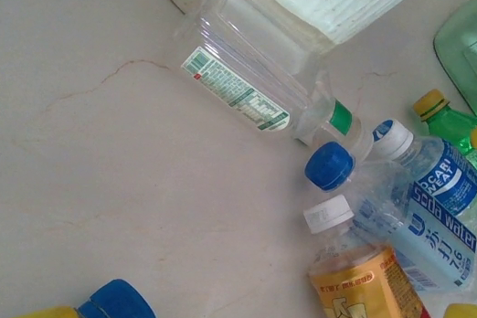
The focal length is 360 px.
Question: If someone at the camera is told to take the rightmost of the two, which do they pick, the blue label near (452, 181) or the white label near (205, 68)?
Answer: The blue label

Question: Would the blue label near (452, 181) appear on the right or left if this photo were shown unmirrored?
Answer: Right

